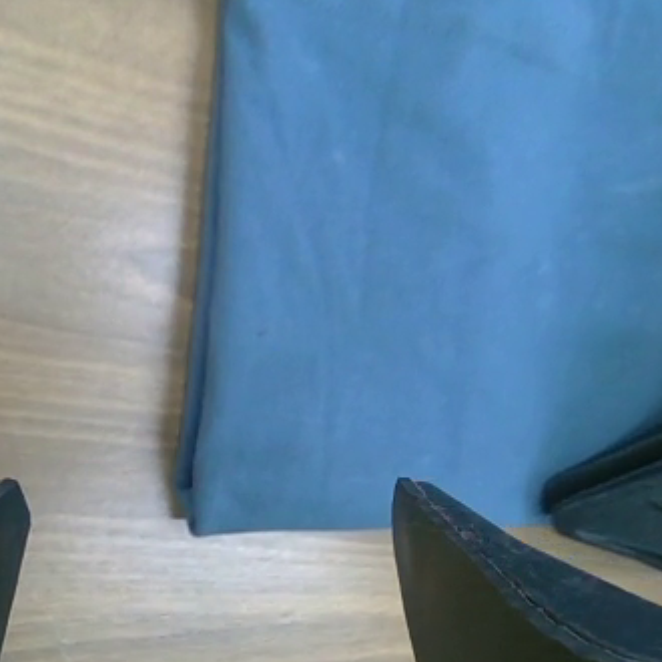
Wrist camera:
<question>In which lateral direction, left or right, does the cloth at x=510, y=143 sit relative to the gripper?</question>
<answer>The cloth at x=510, y=143? right.</answer>
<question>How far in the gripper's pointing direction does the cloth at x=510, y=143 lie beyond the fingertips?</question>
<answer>About 6.4 inches along the axis.</answer>
